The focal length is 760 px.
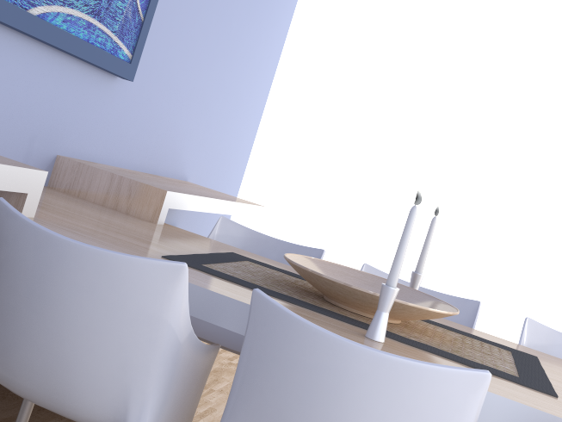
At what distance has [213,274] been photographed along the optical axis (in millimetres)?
1908

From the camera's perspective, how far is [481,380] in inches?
51.2

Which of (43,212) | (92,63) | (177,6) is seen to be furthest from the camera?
(177,6)

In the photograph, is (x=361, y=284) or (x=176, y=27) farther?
(x=176, y=27)

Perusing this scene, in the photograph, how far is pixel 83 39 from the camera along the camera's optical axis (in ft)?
8.48

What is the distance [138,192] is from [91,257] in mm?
1282

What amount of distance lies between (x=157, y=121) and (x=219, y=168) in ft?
3.24

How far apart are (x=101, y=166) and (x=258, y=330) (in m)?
1.70

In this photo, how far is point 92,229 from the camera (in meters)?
2.05

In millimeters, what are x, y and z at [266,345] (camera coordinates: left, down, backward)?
(26, 241, -1387)

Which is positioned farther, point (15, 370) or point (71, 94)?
point (71, 94)

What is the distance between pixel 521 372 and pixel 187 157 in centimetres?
241

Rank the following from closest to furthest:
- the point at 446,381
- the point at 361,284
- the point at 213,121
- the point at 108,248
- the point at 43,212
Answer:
the point at 446,381 < the point at 108,248 < the point at 43,212 < the point at 361,284 < the point at 213,121

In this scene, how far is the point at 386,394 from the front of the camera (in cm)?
130

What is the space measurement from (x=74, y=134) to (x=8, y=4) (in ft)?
2.47

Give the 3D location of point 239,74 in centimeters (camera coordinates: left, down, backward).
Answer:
(23, -77, -428)

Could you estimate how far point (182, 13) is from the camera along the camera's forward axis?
11.1 ft

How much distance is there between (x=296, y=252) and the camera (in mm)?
2950

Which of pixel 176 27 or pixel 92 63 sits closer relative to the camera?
pixel 92 63

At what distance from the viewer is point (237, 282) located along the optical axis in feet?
6.23

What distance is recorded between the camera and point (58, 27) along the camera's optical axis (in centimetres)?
244

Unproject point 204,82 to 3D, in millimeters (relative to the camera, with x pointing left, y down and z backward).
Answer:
(390, -654, -3845)

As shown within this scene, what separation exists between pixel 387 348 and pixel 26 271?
30.1 inches
